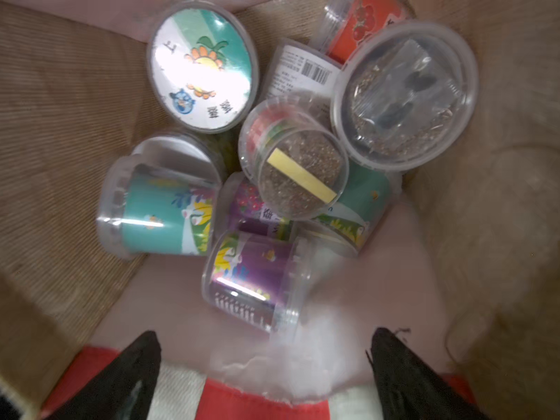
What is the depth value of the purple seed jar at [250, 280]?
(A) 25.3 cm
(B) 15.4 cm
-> B
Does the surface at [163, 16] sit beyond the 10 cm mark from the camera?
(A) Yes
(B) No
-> A
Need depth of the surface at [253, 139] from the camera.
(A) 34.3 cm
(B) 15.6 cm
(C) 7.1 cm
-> B
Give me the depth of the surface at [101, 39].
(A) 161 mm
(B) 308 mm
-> A
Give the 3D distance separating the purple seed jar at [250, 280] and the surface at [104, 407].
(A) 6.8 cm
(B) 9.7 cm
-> B
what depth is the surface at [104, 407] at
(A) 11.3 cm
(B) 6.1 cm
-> B
